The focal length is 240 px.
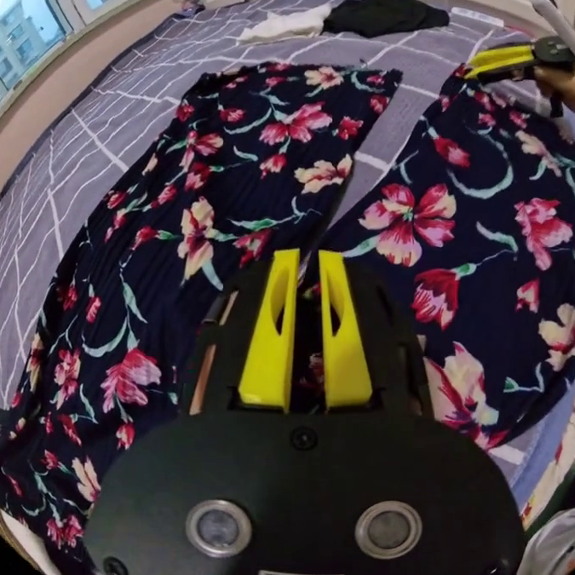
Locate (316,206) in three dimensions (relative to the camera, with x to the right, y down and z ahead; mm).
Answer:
(26, -73, 208)

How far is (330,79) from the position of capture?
284 millimetres

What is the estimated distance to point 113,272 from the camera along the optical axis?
9.44 inches

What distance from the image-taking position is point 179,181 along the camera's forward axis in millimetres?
266

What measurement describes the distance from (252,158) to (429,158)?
0.201m

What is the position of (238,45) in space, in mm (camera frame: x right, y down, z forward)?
(-153, -635, 425)

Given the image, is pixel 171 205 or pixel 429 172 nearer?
pixel 429 172

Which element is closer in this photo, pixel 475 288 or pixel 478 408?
pixel 478 408

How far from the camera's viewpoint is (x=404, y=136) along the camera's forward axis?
0.716 feet

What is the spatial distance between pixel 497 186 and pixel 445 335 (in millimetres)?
165

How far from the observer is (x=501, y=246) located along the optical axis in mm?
154

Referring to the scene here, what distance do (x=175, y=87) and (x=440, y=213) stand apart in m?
0.630

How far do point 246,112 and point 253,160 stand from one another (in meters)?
0.121

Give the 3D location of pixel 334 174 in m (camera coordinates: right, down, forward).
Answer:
(0.046, -0.111, 0.217)

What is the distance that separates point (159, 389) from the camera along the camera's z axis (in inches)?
6.88

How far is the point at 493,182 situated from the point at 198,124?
15.28 inches

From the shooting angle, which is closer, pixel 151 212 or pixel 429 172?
pixel 429 172

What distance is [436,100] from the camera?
0.223 meters

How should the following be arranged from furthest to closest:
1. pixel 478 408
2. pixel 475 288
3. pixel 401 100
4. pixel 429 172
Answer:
pixel 401 100
pixel 429 172
pixel 475 288
pixel 478 408

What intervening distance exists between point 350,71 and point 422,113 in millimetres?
166

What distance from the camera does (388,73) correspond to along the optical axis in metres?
0.263

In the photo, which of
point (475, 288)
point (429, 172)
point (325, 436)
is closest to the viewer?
point (325, 436)

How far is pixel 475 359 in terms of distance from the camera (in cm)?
13.9
